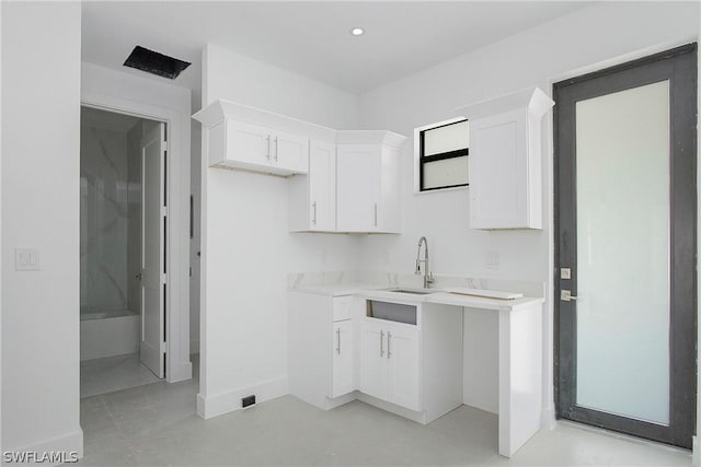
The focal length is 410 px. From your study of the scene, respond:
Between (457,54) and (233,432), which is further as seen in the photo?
(457,54)

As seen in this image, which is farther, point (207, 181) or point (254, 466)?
point (207, 181)

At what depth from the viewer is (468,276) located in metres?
3.26

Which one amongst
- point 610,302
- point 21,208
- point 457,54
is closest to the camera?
point 21,208

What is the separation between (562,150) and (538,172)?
0.26 m

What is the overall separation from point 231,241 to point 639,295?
111 inches

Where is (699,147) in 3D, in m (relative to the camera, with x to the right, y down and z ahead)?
(1.92, -0.48, 2.26)

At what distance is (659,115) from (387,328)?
7.29ft

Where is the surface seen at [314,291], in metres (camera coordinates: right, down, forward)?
(-0.29, 0.47, 3.30)

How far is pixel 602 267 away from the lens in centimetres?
270

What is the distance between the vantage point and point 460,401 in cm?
323

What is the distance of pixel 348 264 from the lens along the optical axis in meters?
4.11

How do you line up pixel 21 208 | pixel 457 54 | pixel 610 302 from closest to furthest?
pixel 21 208 → pixel 610 302 → pixel 457 54

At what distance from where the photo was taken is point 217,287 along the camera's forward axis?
10.3 feet

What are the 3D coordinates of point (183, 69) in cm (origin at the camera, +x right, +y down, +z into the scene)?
(-145, -143, 358)

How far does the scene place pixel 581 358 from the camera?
278 centimetres

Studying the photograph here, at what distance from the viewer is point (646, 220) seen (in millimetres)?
2531

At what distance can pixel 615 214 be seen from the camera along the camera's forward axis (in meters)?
2.65

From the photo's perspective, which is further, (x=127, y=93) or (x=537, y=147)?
(x=127, y=93)

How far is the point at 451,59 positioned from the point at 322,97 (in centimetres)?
124

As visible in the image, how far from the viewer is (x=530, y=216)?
8.76 feet

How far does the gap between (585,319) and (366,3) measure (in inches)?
99.6

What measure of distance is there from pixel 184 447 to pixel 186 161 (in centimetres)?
258
